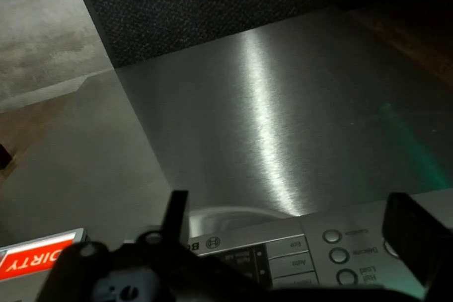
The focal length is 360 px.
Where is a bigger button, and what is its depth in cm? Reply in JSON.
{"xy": [295, 264], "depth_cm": 25.1}
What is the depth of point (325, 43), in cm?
62.1
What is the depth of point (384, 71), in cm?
47.8
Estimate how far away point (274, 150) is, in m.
0.396
